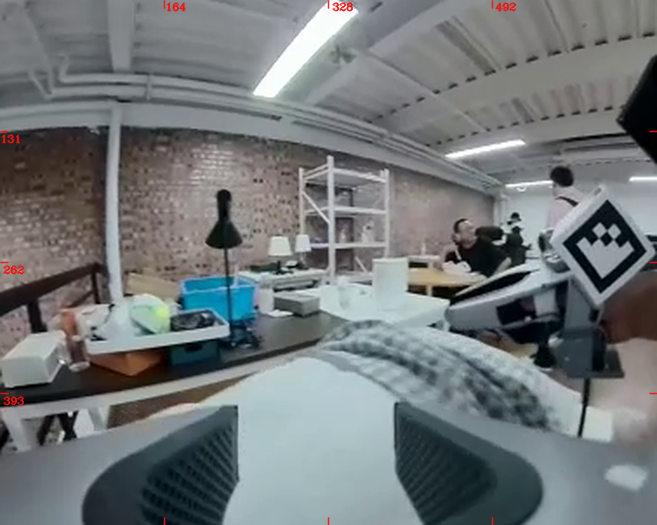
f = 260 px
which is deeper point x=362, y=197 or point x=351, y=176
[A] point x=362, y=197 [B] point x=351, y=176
A
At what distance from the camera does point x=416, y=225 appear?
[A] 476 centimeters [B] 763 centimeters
A
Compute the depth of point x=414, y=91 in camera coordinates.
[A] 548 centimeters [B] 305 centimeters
B
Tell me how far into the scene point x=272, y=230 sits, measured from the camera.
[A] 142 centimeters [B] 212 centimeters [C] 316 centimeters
C
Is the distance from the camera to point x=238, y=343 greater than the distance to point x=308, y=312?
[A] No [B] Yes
A
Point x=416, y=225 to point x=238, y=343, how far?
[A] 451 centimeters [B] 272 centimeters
A
